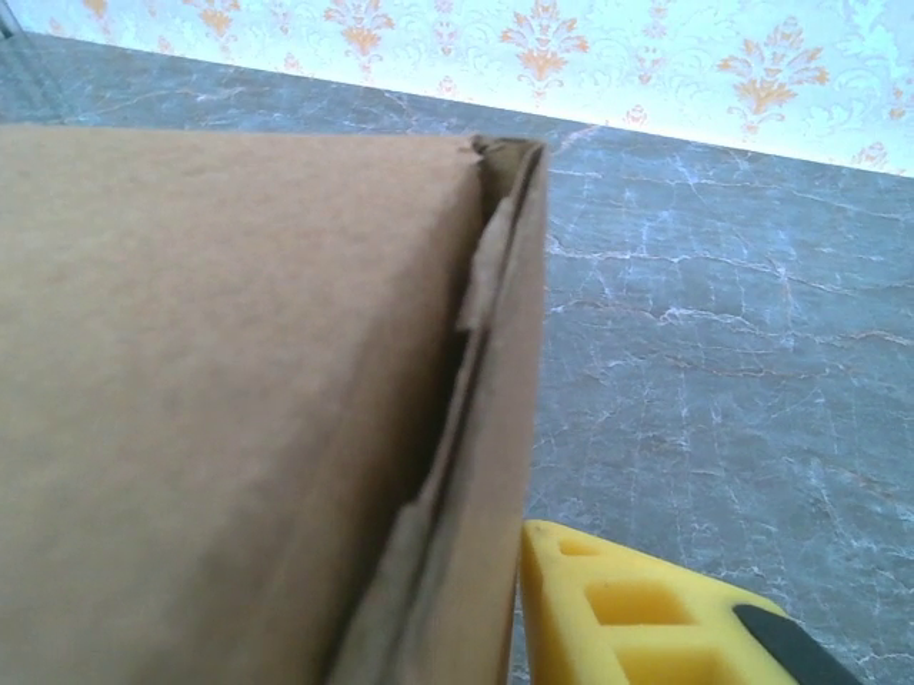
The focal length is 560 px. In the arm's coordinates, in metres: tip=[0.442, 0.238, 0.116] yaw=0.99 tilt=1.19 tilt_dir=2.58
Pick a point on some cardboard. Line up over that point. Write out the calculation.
Cardboard: at (272, 336)
Where the gripper would land: (465, 547)
Offset right in the picture ≈ -0.018 m
Offset up in the picture ≈ 0.004 m
Picture right, in the arm's axes = (cos(yaw), sin(yaw)) = (cos(0.99), sin(0.99)) = (0.549, 0.836)
Picture up, in the arm's axes = (-sin(yaw), cos(yaw)) = (-0.836, 0.549)
Move = offset right * picture right + offset up * picture up = -0.018 * (0.549, 0.836) + 0.004 * (-0.836, 0.549) = (-0.013, -0.013) m
Goal = tip + move = (0.442, 0.238) + (-0.013, -0.013) = (0.429, 0.225) m
Length of the move = sqrt((-0.013)^2 + (-0.013)^2) = 0.018 m
Lined up before the move (within 0.02 m)? 0.018 < 0.02, so yes
